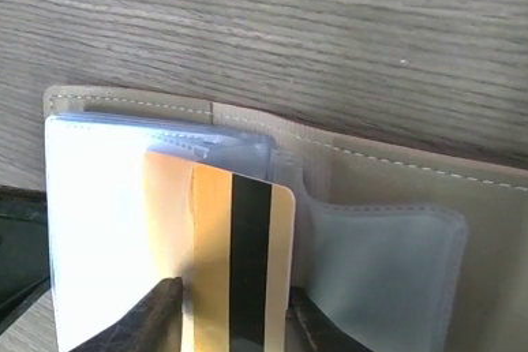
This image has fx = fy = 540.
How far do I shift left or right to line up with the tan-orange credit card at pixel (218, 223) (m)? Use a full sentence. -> With respect to the gripper tips, the lateral displacement of the tan-orange credit card at pixel (218, 223) is 0.002 m to the left.
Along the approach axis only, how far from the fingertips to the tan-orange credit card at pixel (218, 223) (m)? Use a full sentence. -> Along the gripper's pointing direction, the tan-orange credit card at pixel (218, 223) lies ahead of the fingertips by 0.007 m.
